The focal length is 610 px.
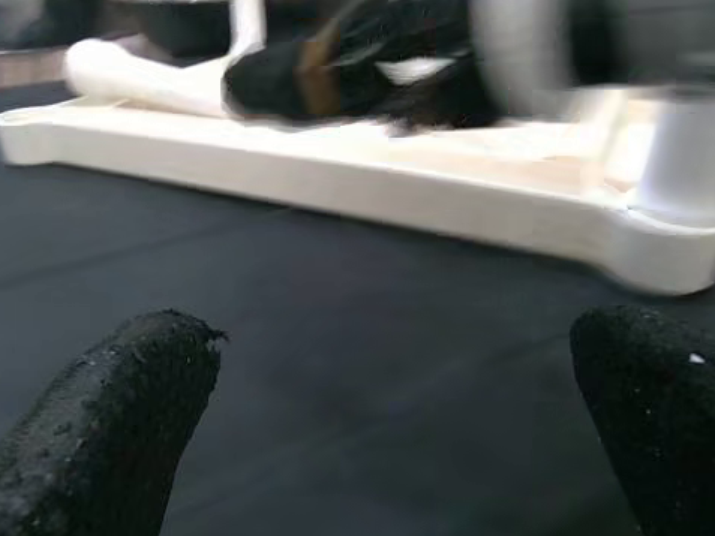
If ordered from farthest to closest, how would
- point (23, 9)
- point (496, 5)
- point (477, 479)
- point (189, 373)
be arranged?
point (23, 9) > point (477, 479) > point (496, 5) > point (189, 373)

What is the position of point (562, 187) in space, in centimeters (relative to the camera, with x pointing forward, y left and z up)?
(33.0, -11.0, 4.3)

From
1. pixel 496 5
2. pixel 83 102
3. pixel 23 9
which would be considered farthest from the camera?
pixel 23 9

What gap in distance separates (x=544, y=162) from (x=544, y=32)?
20.8cm

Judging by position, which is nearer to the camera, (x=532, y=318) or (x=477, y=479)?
(x=477, y=479)

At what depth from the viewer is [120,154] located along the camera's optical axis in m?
0.443

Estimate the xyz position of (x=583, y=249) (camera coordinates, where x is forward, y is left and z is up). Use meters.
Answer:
(0.316, -0.117, 0.009)

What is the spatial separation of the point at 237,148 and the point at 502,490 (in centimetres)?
27.8

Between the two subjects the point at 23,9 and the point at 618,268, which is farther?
the point at 23,9

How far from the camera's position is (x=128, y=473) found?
6.8cm

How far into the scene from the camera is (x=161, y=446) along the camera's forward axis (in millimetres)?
78

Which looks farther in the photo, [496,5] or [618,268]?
[618,268]

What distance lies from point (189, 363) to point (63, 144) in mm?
438

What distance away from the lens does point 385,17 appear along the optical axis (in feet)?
0.604

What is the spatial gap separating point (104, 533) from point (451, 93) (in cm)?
15.6

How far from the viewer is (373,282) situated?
12.06 inches

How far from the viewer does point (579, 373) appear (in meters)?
0.102

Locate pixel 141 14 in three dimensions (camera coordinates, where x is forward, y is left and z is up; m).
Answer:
(0.874, 0.309, 0.364)

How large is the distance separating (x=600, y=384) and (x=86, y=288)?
0.276 m

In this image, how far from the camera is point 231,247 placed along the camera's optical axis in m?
0.342

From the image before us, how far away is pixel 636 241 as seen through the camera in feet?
0.967

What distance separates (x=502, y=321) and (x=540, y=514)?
105 millimetres

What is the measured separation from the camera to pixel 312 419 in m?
0.221
